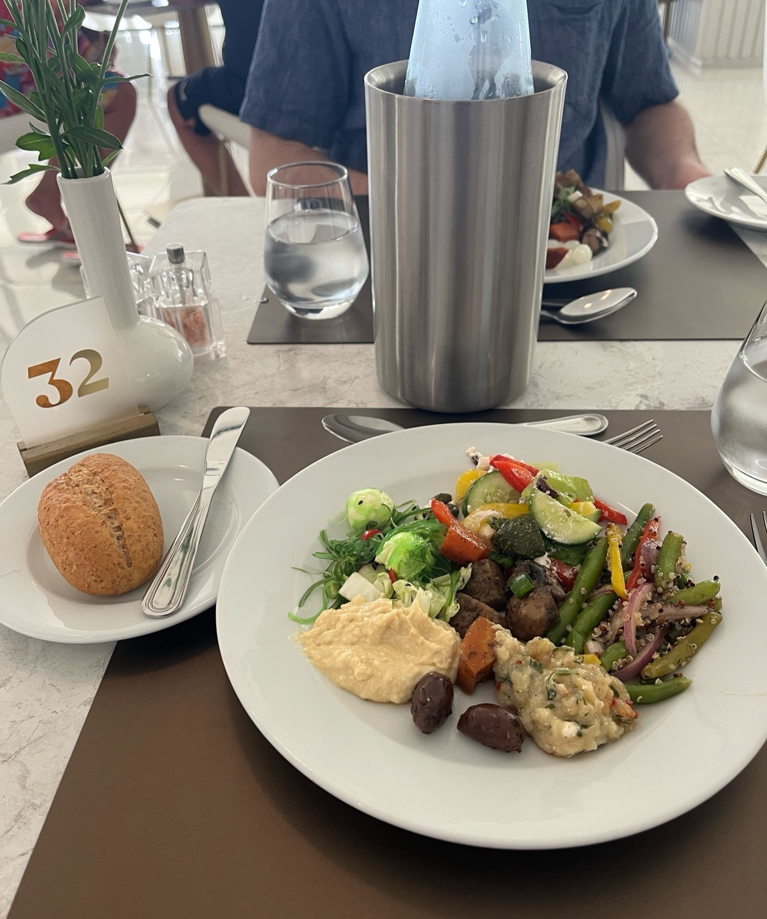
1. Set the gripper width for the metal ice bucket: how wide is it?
approximately 10.5 centimetres
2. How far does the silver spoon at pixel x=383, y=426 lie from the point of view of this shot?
approximately 72.3 centimetres
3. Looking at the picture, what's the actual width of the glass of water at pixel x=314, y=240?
approximately 7.1 centimetres
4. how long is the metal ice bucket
approximately 18.6 centimetres
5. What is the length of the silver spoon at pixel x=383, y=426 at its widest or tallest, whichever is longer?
approximately 18.5 centimetres
